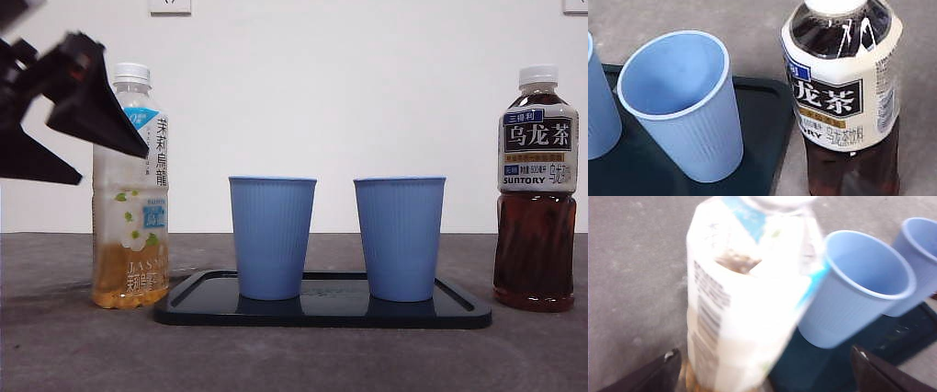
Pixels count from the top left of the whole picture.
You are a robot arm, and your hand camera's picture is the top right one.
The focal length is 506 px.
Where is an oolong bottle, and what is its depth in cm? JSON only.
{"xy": [845, 83], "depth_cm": 25.1}
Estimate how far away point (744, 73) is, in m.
0.482
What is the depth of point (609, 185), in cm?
43.1
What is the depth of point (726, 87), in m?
0.348
